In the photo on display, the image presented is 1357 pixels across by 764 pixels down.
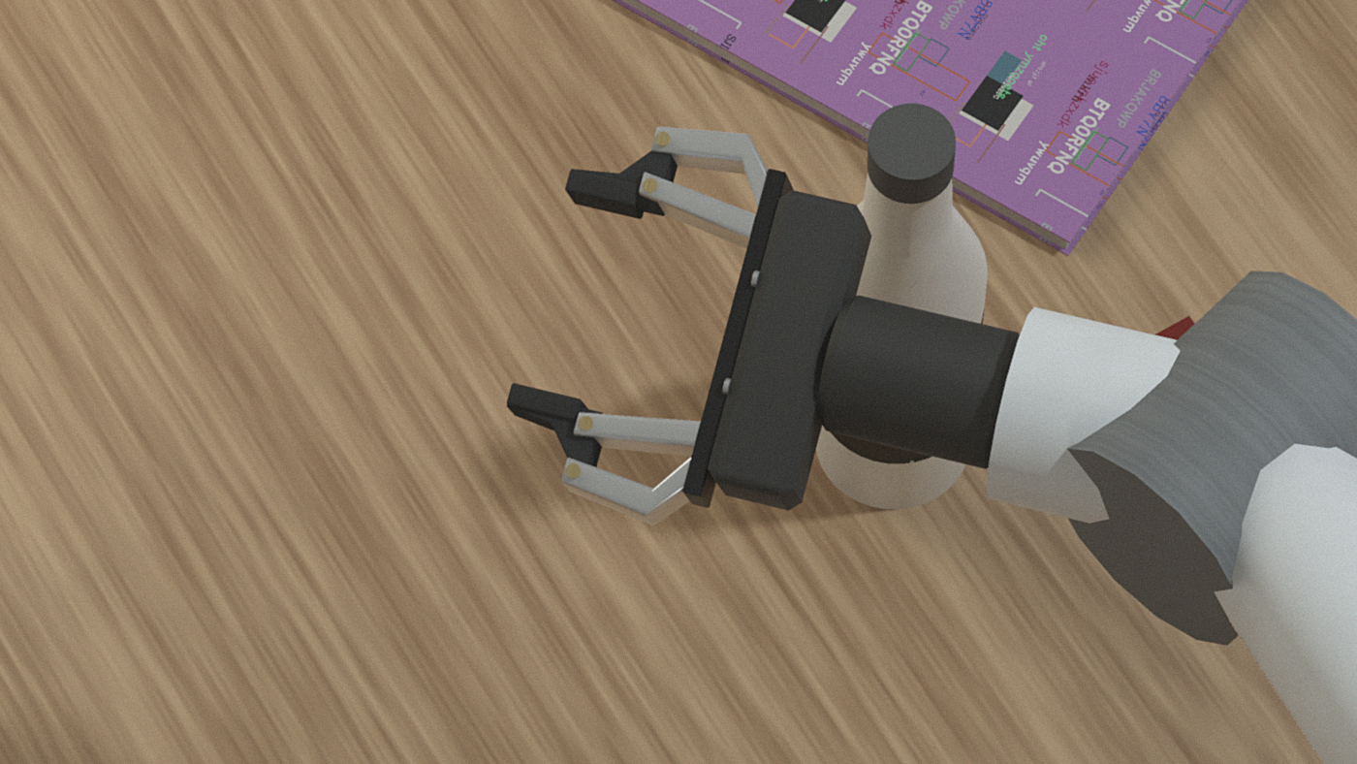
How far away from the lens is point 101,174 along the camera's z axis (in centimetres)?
183.3

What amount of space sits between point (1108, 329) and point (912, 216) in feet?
0.728

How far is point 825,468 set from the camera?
1766mm

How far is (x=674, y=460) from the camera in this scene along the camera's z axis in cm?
177.2

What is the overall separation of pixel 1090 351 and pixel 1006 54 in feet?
1.620

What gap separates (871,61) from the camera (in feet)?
6.029

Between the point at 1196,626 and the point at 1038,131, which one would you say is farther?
the point at 1038,131

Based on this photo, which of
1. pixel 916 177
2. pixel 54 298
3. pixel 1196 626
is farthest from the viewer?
pixel 54 298

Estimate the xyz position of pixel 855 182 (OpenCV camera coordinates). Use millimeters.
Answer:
(70, -79, 1826)

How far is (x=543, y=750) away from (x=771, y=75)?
0.298m

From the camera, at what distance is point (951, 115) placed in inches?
71.88

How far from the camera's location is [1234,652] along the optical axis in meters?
1.733

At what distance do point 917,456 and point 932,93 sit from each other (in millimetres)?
180

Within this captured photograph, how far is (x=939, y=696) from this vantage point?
5.664 feet

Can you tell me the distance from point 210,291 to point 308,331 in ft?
0.141

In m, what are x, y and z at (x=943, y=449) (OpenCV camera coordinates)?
(0.079, 0.020, 1.377)

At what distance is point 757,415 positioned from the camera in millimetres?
1378

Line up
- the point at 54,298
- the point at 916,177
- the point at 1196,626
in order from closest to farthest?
1. the point at 1196,626
2. the point at 916,177
3. the point at 54,298

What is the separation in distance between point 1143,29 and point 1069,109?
0.048 m

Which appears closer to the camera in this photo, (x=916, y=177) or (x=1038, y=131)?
(x=916, y=177)

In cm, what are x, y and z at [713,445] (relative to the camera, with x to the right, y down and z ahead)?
(1.1, 1.9, 138.2)

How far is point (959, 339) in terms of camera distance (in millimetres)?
1372
